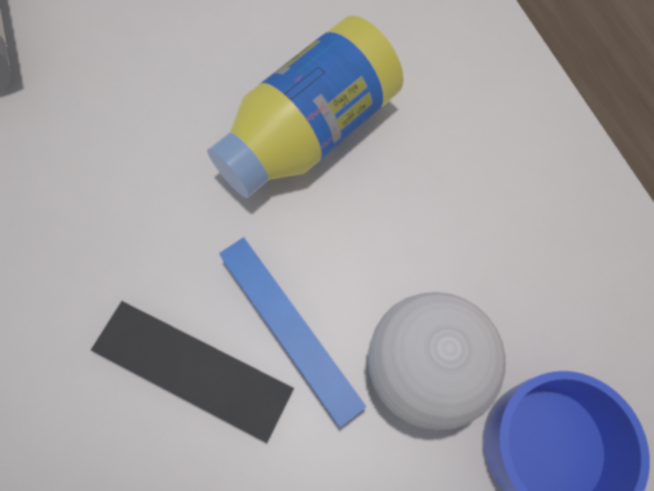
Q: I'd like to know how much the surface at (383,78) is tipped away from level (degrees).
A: 58 deg.
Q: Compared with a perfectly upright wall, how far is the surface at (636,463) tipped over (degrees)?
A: 2 deg.
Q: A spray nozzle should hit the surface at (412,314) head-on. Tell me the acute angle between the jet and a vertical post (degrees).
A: 42 deg.
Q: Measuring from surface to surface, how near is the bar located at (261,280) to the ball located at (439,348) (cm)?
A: 0.9 cm.
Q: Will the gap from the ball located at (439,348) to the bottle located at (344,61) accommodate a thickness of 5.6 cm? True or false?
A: True.
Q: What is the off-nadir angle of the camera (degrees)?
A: 20 deg.
